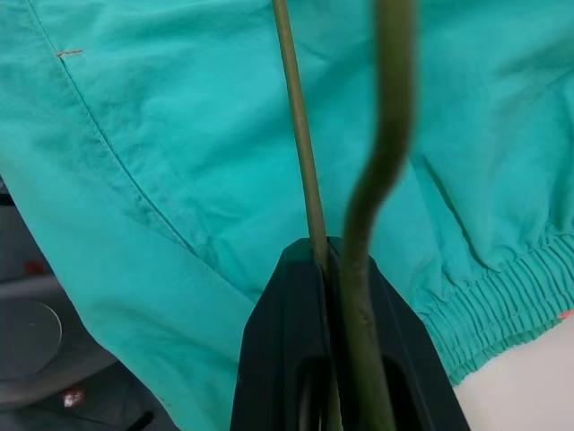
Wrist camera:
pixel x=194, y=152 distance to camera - 0.125 m
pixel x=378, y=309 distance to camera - 0.069 m
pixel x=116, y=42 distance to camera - 0.125 m
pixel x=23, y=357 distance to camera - 0.286 m
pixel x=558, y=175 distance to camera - 0.118 m
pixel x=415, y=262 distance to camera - 0.112 m
